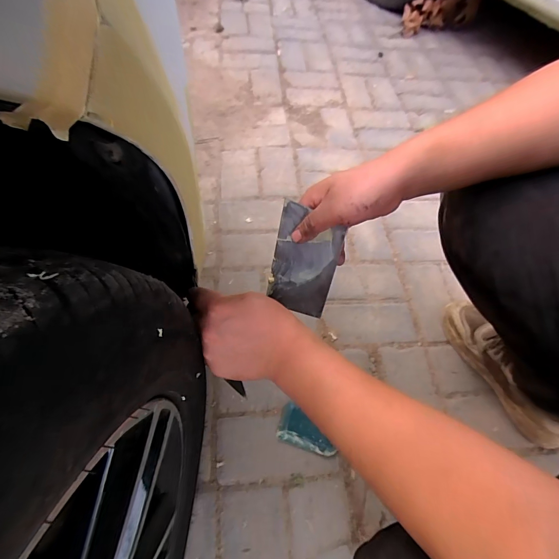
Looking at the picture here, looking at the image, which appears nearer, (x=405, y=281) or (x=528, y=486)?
(x=528, y=486)

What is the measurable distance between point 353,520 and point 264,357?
15.47 inches

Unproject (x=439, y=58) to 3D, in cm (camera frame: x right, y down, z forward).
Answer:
(62.4, -86.5, 131.5)

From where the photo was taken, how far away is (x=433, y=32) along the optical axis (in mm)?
1393

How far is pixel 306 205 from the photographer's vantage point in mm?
367

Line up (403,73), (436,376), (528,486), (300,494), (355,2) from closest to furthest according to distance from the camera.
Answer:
1. (528,486)
2. (300,494)
3. (436,376)
4. (403,73)
5. (355,2)

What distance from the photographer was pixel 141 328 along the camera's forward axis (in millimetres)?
185

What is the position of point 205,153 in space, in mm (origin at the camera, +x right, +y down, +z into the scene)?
(-207, -353, 945)

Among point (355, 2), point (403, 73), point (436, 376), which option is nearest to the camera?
point (436, 376)

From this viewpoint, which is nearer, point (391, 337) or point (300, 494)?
point (300, 494)

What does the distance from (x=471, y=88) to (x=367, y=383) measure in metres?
1.369

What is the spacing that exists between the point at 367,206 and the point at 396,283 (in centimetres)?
47.8

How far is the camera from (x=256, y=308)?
1.079 feet

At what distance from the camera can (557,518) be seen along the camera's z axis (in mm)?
192

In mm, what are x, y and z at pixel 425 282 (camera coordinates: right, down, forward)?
(335, 8, 769)

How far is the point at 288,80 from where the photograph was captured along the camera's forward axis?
1.146 m

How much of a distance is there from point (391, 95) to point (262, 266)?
0.828 m

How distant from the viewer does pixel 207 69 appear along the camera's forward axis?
117.5 cm

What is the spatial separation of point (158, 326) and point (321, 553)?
1.610 feet

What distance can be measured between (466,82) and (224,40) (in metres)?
0.907

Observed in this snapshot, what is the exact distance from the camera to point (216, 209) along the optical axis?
821 millimetres

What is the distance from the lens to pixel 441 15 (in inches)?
53.86
